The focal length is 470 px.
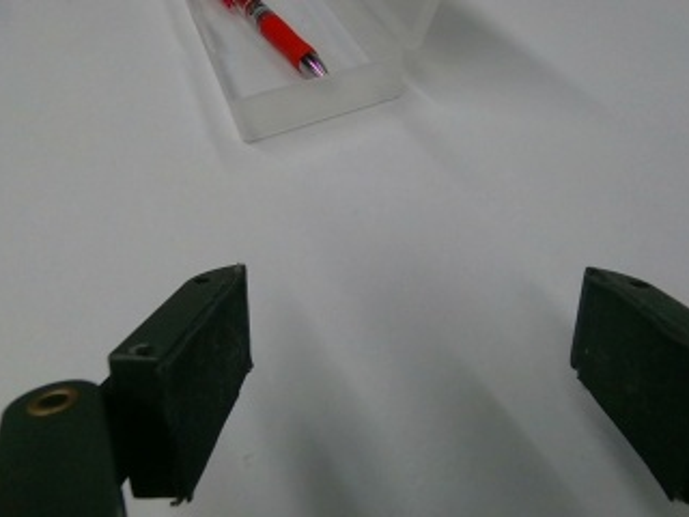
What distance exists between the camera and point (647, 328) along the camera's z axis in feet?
0.238

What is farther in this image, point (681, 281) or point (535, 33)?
point (535, 33)

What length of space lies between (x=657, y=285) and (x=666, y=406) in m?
0.078

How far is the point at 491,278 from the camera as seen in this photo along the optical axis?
0.139m

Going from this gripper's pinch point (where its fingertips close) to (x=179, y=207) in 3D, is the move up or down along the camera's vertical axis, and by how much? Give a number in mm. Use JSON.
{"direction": "up", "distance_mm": 24}

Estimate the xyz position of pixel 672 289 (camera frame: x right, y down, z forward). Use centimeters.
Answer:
(9.6, 0.9, 13.2)

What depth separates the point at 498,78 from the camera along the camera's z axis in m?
0.195

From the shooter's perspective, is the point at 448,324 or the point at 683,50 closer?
the point at 448,324

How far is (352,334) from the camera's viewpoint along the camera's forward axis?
5.23 inches

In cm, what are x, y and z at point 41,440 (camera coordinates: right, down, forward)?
(-3.5, 2.1, 5.5)

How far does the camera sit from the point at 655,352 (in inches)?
2.79

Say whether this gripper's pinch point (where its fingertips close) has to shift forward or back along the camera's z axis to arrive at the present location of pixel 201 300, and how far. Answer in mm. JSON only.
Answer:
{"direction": "back", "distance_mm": 31}

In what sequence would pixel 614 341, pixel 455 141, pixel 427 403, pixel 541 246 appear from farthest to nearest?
pixel 455 141 → pixel 541 246 → pixel 427 403 → pixel 614 341

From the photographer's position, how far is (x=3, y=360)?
138 mm

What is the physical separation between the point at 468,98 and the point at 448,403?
0.417ft

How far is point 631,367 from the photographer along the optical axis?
0.252 ft

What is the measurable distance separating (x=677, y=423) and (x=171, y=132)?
7.40 inches

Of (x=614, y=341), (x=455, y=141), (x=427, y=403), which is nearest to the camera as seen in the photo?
(x=614, y=341)

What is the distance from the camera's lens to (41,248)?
16.1cm

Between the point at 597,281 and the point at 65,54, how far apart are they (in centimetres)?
25.8

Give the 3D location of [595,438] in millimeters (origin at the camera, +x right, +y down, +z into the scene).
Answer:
(61, 44, 111)

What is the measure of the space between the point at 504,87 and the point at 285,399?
0.500 feet

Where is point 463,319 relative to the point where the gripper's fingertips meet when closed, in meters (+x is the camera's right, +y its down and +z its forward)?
(0.020, 0.011, 0.021)

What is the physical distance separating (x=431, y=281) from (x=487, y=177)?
0.160 feet

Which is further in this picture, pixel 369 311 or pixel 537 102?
pixel 537 102

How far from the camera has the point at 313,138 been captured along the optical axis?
182 mm

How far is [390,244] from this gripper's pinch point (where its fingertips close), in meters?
0.040
